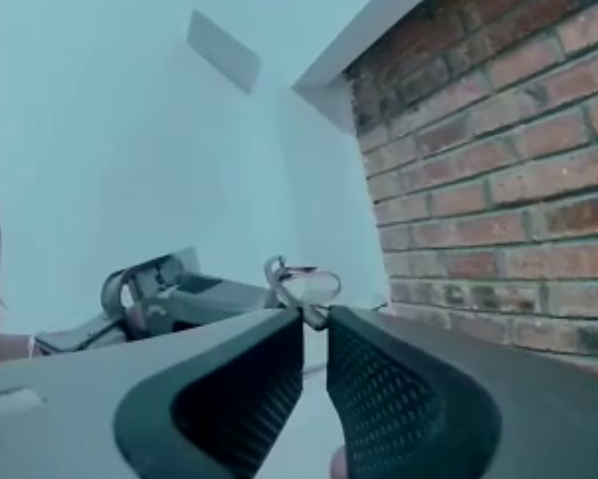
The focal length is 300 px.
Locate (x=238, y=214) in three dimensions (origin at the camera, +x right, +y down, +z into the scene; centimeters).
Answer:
(-14.3, -5.6, 70.4)

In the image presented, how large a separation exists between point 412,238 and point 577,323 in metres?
0.340

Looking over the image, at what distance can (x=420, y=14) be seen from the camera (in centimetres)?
43.4

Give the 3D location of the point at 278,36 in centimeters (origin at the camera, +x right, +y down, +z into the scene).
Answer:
(-6.0, -49.6, 62.7)

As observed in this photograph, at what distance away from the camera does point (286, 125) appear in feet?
2.169

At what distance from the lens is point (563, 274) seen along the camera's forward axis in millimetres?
341

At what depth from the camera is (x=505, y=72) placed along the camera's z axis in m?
0.339

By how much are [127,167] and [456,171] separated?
687 mm

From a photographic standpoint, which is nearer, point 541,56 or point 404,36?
point 541,56

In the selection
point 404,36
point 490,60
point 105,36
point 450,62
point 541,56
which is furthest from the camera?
point 105,36

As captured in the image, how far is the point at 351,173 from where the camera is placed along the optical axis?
701mm

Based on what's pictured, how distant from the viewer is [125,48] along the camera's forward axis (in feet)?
1.989

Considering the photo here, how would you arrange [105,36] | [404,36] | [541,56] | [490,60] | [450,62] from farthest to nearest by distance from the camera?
[105,36] → [404,36] → [450,62] → [490,60] → [541,56]

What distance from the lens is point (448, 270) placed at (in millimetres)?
534

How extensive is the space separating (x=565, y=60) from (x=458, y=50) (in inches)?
7.31

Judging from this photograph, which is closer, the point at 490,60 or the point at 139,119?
the point at 490,60

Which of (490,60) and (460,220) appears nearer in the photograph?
(490,60)

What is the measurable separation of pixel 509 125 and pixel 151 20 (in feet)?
2.877

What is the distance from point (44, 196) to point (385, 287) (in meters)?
0.809

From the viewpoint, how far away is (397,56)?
52.0cm

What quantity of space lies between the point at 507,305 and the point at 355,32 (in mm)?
547

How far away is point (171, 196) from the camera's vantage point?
0.657 metres

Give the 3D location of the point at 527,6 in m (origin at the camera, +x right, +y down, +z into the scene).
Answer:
(0.329, -0.315, 0.270)
